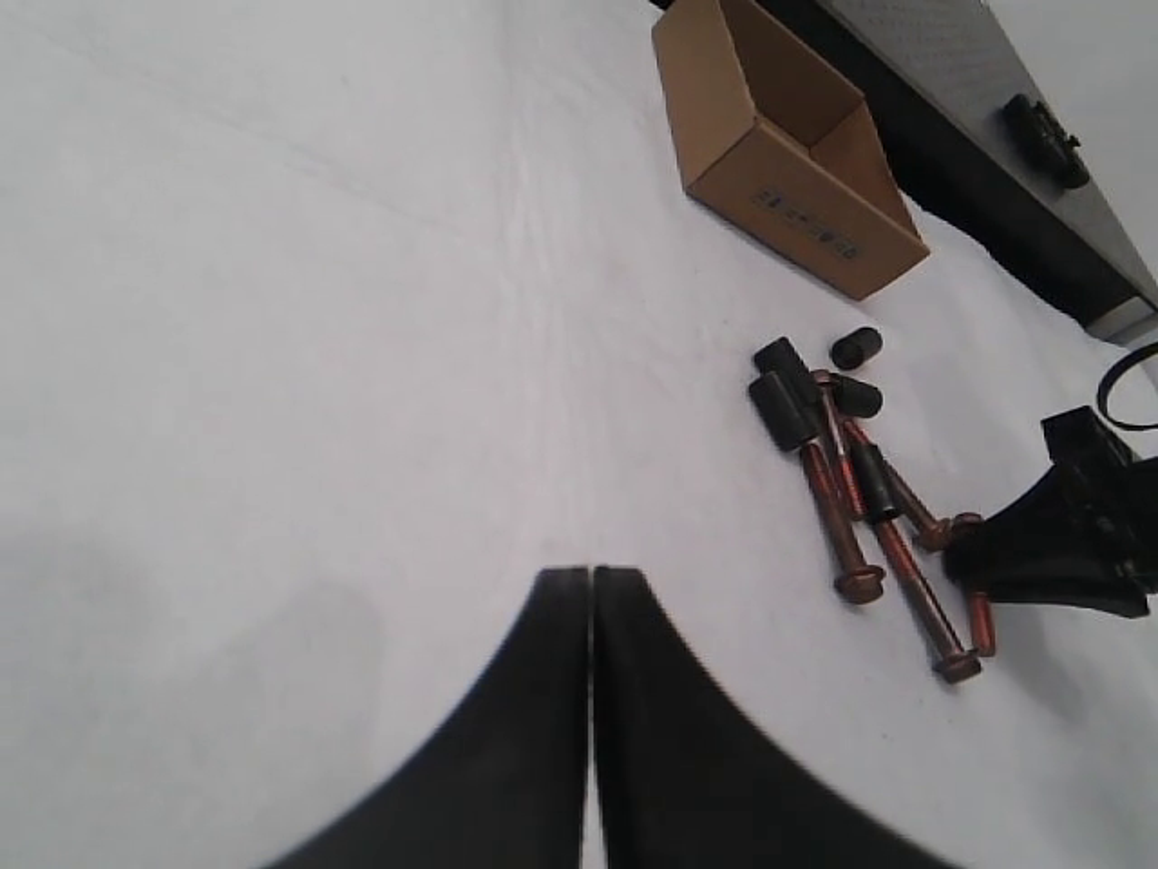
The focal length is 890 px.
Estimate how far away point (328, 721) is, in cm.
19.9
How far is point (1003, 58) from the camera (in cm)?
106.8
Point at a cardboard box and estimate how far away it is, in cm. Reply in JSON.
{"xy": [778, 145], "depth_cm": 43.0}
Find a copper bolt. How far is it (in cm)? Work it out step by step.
Pixel: (858, 583)
Edge pixels: (802, 463), (870, 601)
Apparent size = √((870 - 802)² + (601 - 463)²) = 154 px
Physical size ≈ 6.6 cm
Distance = focal length · physical size / apparent size = 890 · 6.6 / 154 = 38.1 cm
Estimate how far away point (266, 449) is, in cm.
22.4
